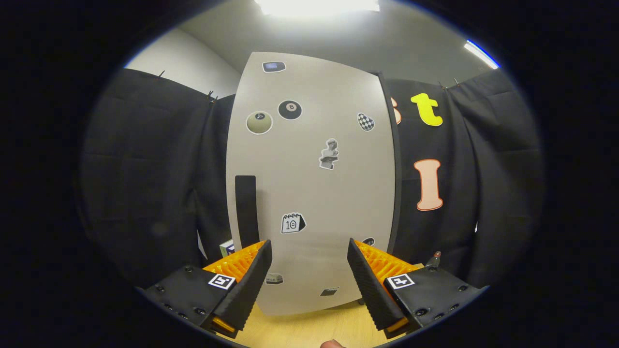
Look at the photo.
Distance (the small box seen at (226,248), pixel (409,79)) (inches) ... 64.0
the small bottle seen at (434,259) distance to camera (inches) ... 17.5
closer to viewer the small box seen at (226,248) vs pixel (195,126) ... small box seen at (226,248)
